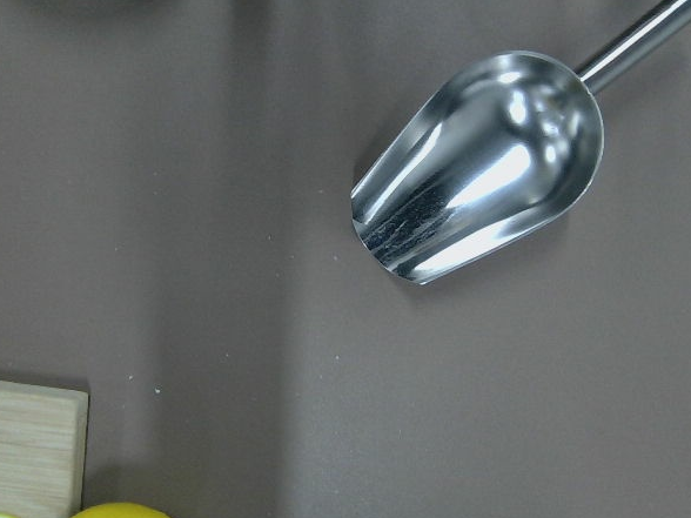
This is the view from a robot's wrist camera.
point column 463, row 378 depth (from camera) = 14 in.
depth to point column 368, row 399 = 14 in.
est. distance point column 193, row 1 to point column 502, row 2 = 8 in.
